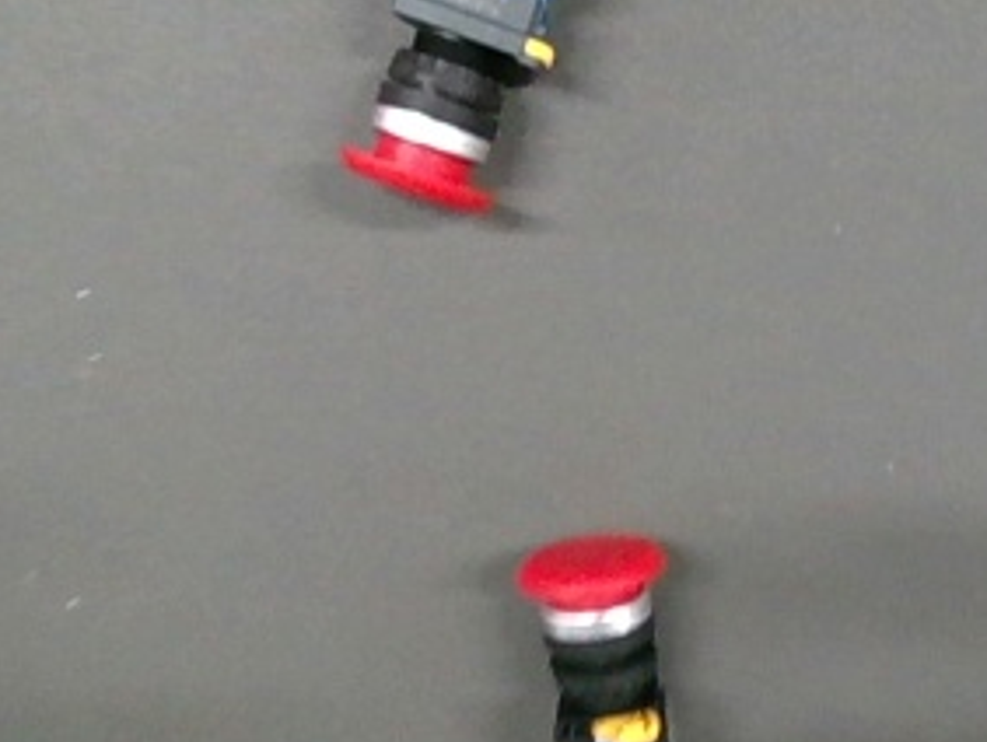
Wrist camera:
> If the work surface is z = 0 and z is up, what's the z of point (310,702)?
~0.000 metres.
